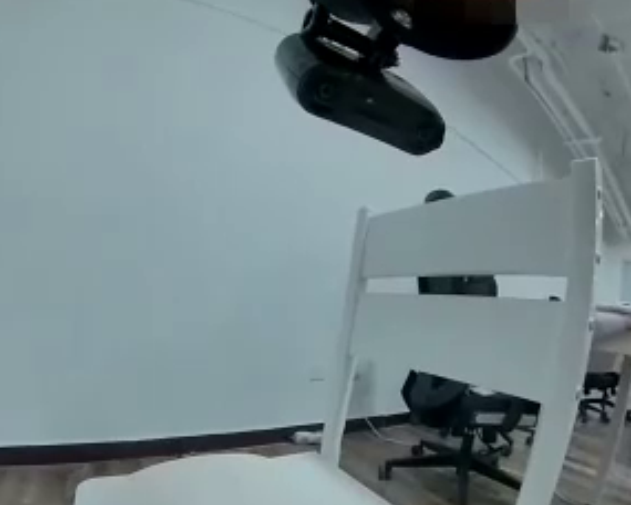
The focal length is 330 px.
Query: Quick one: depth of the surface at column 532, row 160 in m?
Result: 3.08 m
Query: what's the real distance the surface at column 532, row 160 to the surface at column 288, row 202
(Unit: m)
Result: 2.73 m
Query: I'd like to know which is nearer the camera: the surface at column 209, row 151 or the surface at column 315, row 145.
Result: the surface at column 209, row 151
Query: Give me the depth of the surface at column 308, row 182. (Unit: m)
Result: 1.64 m
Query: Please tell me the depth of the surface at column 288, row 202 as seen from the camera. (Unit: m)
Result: 1.56 m
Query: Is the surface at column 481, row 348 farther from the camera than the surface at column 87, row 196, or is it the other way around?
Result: the surface at column 87, row 196
